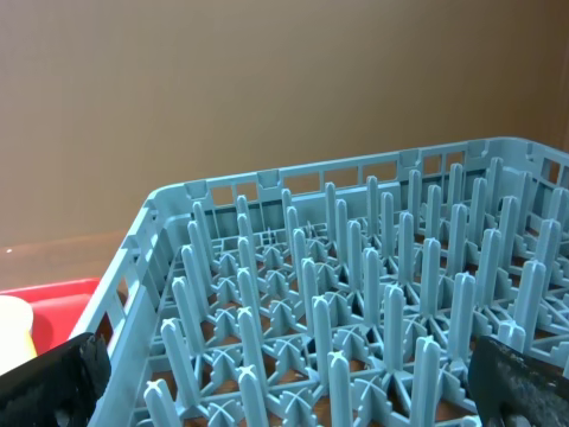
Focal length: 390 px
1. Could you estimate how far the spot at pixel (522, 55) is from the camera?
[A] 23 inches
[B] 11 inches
[A] 23 inches
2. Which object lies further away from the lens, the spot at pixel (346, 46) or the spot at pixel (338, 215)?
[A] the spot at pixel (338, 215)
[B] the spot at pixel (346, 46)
[B] the spot at pixel (346, 46)
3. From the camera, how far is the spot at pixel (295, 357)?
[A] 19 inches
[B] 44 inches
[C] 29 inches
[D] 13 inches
[D] 13 inches
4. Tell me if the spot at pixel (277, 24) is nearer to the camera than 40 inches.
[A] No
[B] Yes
[B] Yes
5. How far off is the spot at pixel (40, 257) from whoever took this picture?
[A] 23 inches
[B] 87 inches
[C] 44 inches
[A] 23 inches
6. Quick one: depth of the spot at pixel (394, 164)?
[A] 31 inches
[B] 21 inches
[B] 21 inches
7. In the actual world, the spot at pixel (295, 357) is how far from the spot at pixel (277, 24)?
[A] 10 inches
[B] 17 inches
[B] 17 inches
